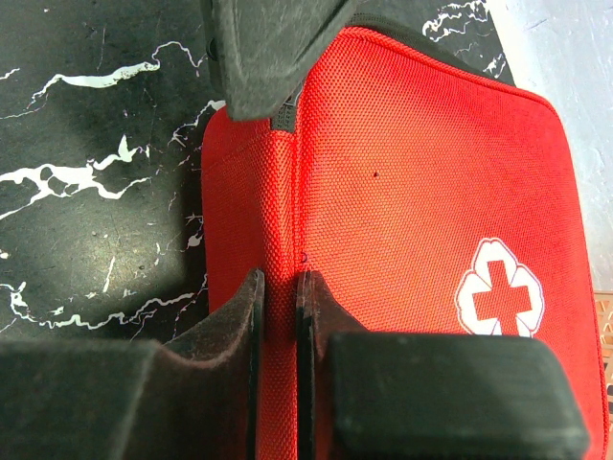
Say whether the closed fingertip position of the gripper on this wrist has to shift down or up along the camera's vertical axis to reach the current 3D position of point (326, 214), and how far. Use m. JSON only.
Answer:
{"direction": "up", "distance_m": 0.025}

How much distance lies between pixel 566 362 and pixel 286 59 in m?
0.23

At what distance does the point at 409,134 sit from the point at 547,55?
1.213 feet

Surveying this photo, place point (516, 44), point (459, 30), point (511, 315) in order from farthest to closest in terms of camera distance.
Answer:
point (516, 44) > point (459, 30) > point (511, 315)

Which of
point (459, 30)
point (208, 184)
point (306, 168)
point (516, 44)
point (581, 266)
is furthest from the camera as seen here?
point (516, 44)

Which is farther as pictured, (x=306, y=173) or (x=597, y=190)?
(x=597, y=190)

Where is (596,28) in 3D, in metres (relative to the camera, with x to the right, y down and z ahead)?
(0.298, -0.212, 0.386)

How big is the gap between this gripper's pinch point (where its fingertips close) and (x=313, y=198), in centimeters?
3.2

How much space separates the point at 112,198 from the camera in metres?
0.18

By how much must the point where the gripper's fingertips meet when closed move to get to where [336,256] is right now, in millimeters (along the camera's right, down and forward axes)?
(20, -7, 5)

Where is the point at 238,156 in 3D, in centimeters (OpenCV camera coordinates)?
(-2.7, -3.1, 15.1)

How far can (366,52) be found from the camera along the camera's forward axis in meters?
0.16

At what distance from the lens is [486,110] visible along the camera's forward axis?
0.664ft

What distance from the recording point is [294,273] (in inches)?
5.52

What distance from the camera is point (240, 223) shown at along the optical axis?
5.91 inches

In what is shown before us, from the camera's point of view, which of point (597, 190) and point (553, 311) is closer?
point (553, 311)

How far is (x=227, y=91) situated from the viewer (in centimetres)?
9.1

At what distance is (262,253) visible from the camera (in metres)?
0.14

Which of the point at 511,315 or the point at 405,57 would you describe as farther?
the point at 511,315

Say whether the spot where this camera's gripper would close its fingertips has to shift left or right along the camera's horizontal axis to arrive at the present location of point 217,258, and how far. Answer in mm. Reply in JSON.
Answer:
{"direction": "left", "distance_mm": 31}

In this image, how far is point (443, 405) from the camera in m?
0.03

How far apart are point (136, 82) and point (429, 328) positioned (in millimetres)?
191

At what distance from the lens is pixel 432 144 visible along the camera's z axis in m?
0.18

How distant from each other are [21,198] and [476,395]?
0.20 metres

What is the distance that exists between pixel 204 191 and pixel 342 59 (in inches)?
3.29

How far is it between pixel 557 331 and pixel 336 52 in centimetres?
19.4

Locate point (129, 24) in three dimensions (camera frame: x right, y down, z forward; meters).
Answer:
(-0.094, -0.110, 0.197)
